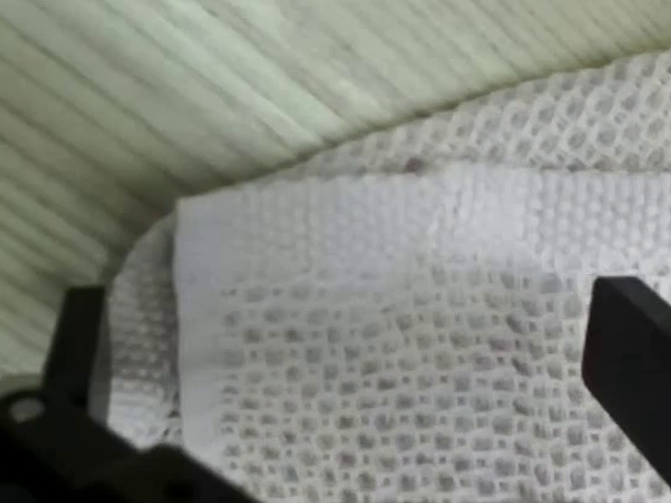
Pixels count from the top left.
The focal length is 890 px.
The point at column 166, row 324 sits 16.3 cm from the camera.
In this photo, of the point at column 602, row 470 and the point at column 20, row 217, the one closer to the camera is the point at column 20, row 217.
From the lens, the point at column 452, row 244 is about 17.3 cm away.
